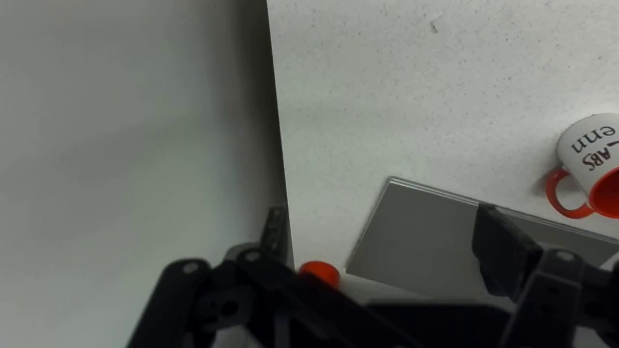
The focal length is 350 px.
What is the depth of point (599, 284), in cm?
11.0
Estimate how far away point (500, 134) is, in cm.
47.0
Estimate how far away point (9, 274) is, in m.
0.282
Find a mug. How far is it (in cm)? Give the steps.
Position in the image: (585, 144)
Opposite edges: (582, 119), (582, 218)
Apparent span = 218 − 119 = 99 px
Physical span ≈ 12.1 cm
Depth = focal length × physical span / apparent span = 350 × 12.1 / 99 = 42.8 cm
